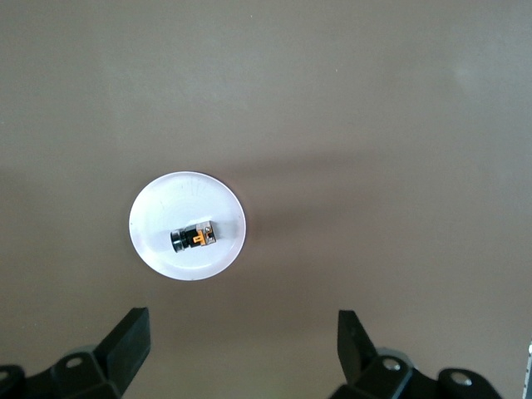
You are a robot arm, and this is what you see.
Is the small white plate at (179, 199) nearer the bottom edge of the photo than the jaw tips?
no
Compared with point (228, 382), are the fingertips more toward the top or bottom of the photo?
top
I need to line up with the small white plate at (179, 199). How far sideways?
12.9 centimeters left
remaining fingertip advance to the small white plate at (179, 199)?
about 36.5 centimeters
